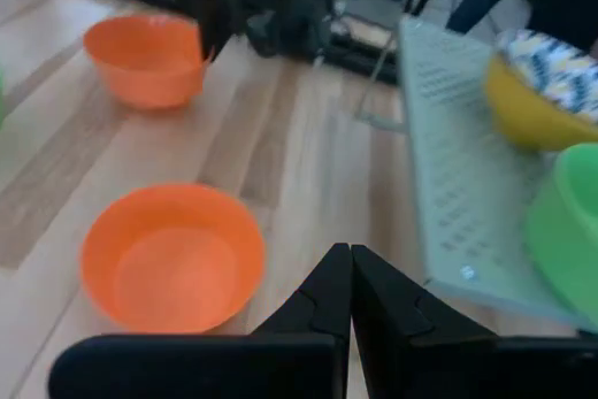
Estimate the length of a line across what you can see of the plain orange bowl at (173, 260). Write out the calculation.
Actual size ~ 11.8 cm
Edge pixels: (82, 258), (263, 258)
Size in the image = 263 - 82 = 181 px
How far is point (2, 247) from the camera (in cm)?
26.5
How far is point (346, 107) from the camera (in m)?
0.50
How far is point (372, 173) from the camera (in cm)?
43.1
